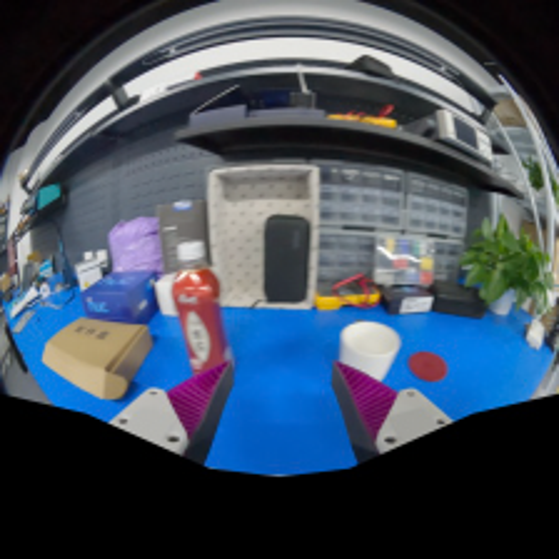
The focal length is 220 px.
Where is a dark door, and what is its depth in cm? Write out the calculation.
Pixel: (285, 260)
Edge pixels: (288, 215), (288, 300)
Span in pixels = 300 - 215 = 85 px
Actual span ≈ 20.9 cm
Depth = focal length · actual span / span in pixels = 220 · 20.9 / 85 = 54.1 cm
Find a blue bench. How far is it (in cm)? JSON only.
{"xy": [288, 375], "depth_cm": 33.5}
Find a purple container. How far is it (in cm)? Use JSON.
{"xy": [136, 243], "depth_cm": 54.9}
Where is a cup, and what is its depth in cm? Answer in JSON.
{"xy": [368, 348], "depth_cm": 31.7}
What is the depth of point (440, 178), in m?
0.595
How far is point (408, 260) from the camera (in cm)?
53.1
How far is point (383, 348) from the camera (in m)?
0.298
